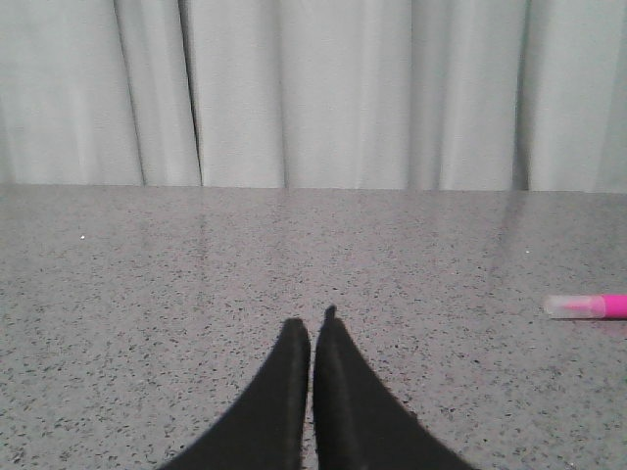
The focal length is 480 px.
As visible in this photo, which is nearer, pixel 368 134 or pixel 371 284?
pixel 371 284

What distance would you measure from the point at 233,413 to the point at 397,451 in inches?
0.98

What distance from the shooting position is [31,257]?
409mm

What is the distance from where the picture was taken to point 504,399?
25.0cm

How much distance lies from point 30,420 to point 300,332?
0.653 ft

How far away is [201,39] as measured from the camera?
0.540 m

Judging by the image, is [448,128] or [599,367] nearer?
[599,367]

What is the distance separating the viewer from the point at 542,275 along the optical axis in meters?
0.388

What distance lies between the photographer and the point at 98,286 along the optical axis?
361 millimetres

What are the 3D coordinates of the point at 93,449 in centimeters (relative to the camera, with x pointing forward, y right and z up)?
(21.6, -9.8, -10.4)

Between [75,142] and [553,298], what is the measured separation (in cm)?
53.3

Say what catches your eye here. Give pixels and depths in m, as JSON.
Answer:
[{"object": "pen", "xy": [588, 305], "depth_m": 0.322}]

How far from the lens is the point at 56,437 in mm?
222

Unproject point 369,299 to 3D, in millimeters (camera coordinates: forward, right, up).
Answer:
(346, 40, -60)

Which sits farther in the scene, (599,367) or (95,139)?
(95,139)

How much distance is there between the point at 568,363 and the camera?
0.280 meters

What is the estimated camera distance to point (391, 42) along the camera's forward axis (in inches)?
21.27

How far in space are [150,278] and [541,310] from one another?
286 mm
